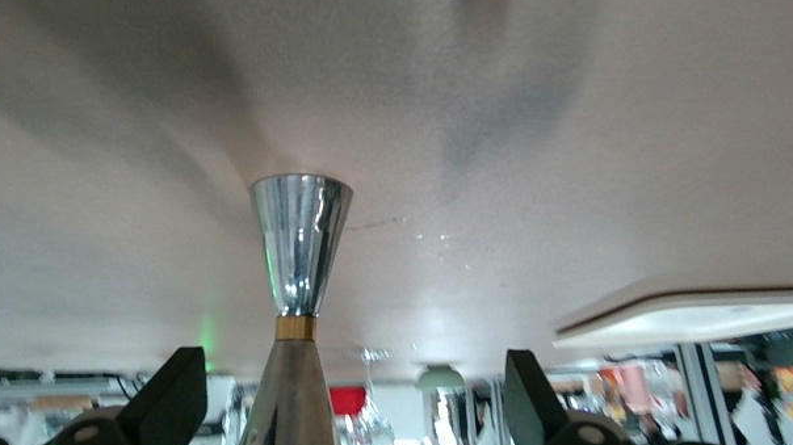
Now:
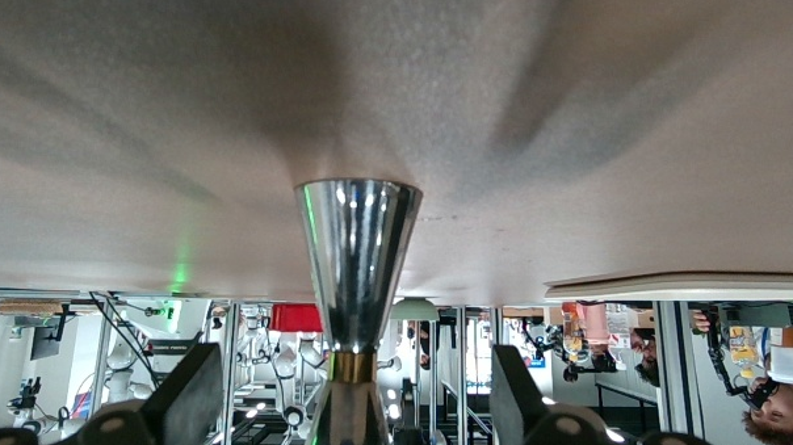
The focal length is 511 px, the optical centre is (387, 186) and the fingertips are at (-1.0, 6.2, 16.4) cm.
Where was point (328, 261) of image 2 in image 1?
[274, 246]
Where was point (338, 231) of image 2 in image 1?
[279, 219]
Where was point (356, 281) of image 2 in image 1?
[294, 257]
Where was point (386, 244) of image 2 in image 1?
[324, 230]
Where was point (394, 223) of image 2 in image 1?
[332, 213]
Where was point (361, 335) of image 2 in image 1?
[302, 303]
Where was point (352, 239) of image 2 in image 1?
[295, 225]
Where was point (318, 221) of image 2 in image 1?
[265, 215]
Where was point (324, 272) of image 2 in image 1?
[274, 255]
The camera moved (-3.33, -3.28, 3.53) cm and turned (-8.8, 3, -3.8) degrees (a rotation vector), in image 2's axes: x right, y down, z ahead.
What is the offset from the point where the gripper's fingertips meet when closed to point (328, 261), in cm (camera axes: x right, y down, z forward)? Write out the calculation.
Same point in image 1: (274, 246)
Lens distortion: small
Corrected for the turn = (274, 246) rotated by (8.8, -3, 3.8) degrees = (245, 159)
Shift in y = 159 - 261 = -102 px
Pixels from centre = 159 - 186 = -27 px
Depth = (focal length × move down - pixels from centre × move ahead) / shift = (511 × (-3.28) - (-27) × 3.53) / (-102) = (-1676.08 - (-95.31)) / (-102) = -1580.77 / (-102) = 15.5 cm
Right of the camera = (x - centre x) × depth / focal length = (328 - 387) × 15.5 / 511 = -1.8 cm
Down from the camera = (y - centre y) × depth / focal length = (261 - 186) × 15.5 / 511 = 2.3 cm
From the fingertips = (right, down, depth) - fingertips = (-1.8, 2.3, 15.5) - (-1.0, 6.2, 16.4) = (-0.8, -3.9, -0.9) cm
Would the fingertips close on that exact spot? no
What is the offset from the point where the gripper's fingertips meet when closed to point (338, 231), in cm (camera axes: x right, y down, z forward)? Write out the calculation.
Same point in image 1: (279, 219)
Lens distortion: small
Corrected for the turn = (279, 219) rotated by (8.8, -3, 3.8) degrees = (251, 132)
Shift in y = 132 - 231 = -99 px
Pixels from centre = 132 - 186 = -54 px
Depth = (focal length × move down - pixels from centre × move ahead) / shift = (511 × (-3.28) - (-54) × 3.53) / (-99) = (-1676.08 - (-190.62)) / (-99) = -1485.46 / (-99) = 15.0 cm
Right of the camera = (x - centre x) × depth / focal length = (338 - 387) × 15.0 / 511 = -1.4 cm
Down from the camera = (y - centre y) × depth / focal length = (231 - 186) × 15.0 / 511 = 1.3 cm
From the fingertips = (right, down, depth) - fingertips = (-1.4, 1.3, 15.0) - (-1.0, 6.2, 16.4) = (-0.4, -4.9, -1.4) cm
Would the fingertips close on that exact spot? no
